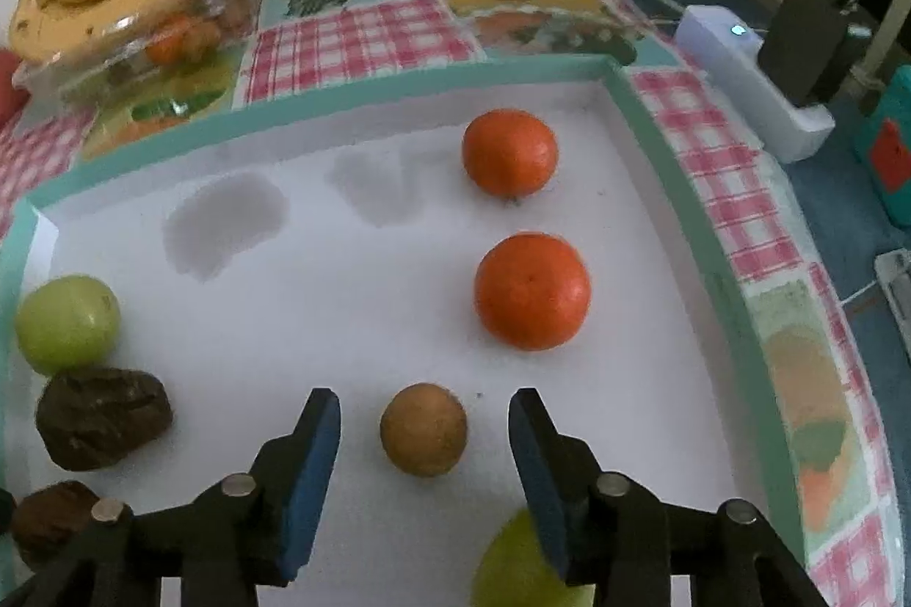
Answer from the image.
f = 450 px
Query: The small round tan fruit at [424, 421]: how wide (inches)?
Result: 1 inch.
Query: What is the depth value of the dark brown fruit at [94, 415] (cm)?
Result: 11 centimeters.
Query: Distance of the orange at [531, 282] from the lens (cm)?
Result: 12 centimeters.
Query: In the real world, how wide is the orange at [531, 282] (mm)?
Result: 34 millimeters.
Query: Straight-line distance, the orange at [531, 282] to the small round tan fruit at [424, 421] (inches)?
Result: 2 inches.
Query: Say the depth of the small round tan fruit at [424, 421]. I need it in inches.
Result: 5 inches.
